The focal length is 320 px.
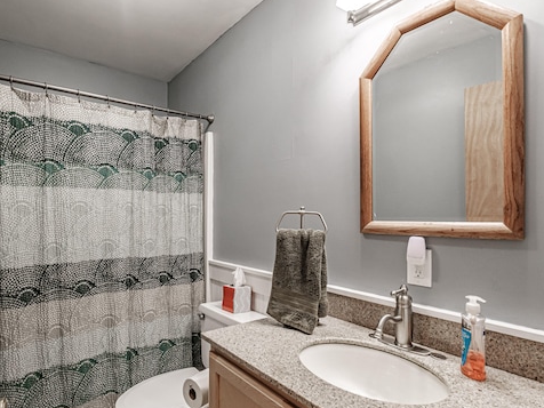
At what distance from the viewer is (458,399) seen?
77 centimetres

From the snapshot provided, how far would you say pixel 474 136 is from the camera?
103cm

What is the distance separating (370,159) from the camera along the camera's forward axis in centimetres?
126

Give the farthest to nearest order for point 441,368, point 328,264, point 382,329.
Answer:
1. point 328,264
2. point 382,329
3. point 441,368

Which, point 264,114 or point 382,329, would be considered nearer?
point 382,329

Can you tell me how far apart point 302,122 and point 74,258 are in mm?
1346

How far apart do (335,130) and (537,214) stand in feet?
2.34

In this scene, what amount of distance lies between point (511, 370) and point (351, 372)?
0.42 meters

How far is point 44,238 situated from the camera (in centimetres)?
147

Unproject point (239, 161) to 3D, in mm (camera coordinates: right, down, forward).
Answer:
(-199, -245, 1863)

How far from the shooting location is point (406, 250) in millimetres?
1153

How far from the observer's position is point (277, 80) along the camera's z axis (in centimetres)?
163

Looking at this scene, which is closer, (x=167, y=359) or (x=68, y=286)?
(x=68, y=286)

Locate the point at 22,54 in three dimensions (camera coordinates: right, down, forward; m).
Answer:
(-1.64, -0.98, 1.96)

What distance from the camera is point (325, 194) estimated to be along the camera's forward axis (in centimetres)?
141

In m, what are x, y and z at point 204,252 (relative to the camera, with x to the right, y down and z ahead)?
(-0.47, 0.33, 2.10)

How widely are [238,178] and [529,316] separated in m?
1.37

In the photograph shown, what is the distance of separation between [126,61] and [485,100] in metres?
2.21

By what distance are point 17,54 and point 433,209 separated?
2.54m

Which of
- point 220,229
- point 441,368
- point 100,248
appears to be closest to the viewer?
point 441,368

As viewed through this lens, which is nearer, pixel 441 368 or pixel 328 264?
pixel 441 368

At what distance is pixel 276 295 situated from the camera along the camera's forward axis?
50.4 inches

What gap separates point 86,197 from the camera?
161 centimetres
